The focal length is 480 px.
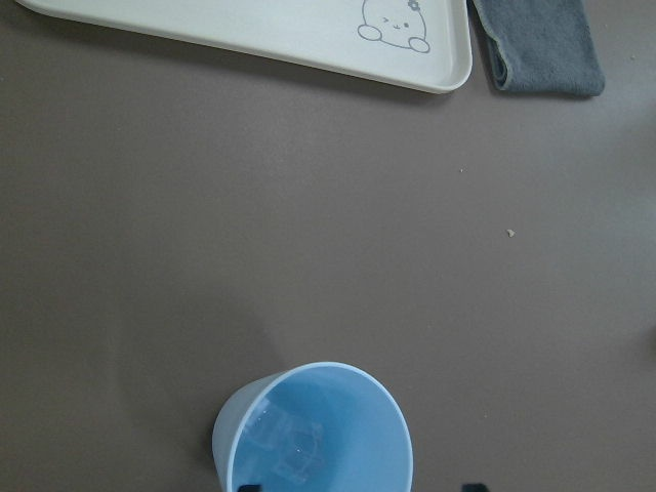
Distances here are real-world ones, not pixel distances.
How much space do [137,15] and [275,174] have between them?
0.385 ft

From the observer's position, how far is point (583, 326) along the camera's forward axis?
362 millimetres

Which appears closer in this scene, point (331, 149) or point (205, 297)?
point (205, 297)

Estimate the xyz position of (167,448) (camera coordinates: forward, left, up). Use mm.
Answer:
(233, 79, -98)

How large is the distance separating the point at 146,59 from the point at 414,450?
27.5 cm

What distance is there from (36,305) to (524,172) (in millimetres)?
335

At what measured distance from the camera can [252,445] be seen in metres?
0.243

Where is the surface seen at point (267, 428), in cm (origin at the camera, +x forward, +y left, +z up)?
(24.6, 3.2, -9.3)

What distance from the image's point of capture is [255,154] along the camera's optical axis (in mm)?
284

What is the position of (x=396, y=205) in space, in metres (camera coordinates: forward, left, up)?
(0.316, -0.045, 0.029)

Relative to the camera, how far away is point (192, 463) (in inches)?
9.29

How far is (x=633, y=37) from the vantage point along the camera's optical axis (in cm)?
46.9

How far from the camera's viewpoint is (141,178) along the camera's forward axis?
0.255 meters

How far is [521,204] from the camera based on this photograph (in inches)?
14.23

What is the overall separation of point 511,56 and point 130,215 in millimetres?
306

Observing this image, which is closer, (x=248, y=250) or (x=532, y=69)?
(x=248, y=250)

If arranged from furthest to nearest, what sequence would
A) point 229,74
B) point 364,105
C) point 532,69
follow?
1. point 532,69
2. point 364,105
3. point 229,74

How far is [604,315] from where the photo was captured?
373 mm

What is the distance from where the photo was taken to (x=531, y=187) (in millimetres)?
370

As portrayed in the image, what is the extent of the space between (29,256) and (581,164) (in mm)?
401

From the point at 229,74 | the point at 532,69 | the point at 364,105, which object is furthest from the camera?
the point at 532,69

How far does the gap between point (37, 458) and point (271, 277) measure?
0.138m

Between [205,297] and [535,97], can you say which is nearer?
[205,297]
